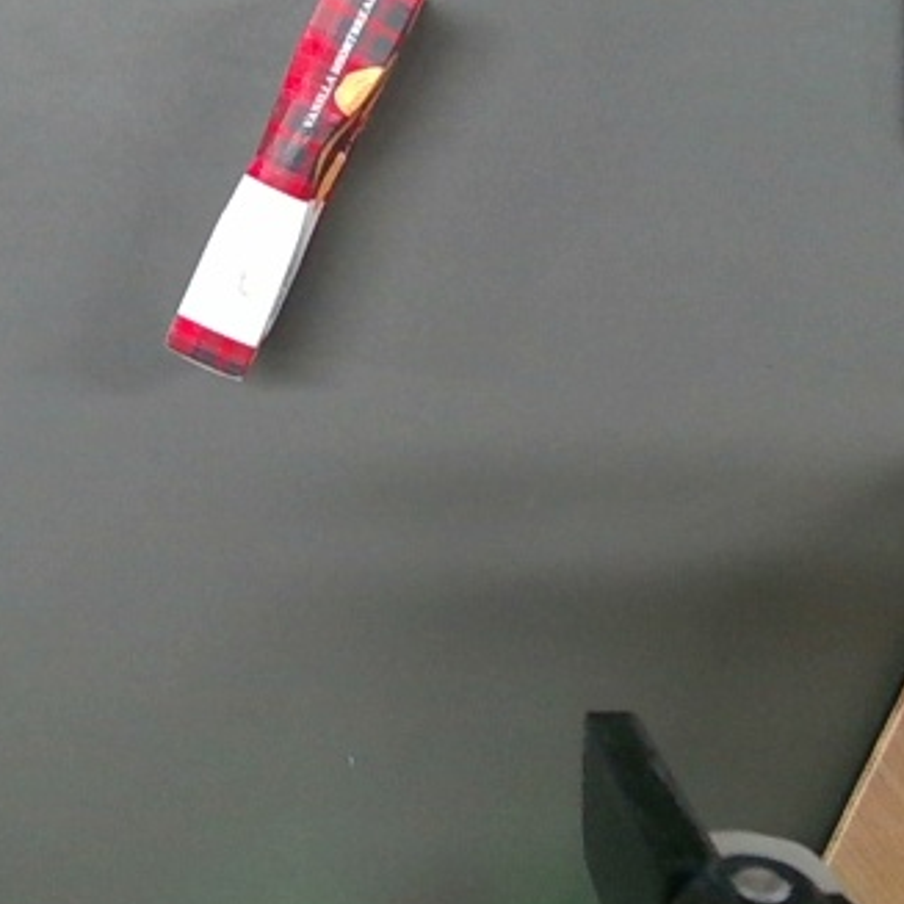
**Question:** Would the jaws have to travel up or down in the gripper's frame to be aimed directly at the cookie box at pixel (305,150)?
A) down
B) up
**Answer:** B

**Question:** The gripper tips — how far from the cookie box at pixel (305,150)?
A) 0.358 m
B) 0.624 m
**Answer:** A

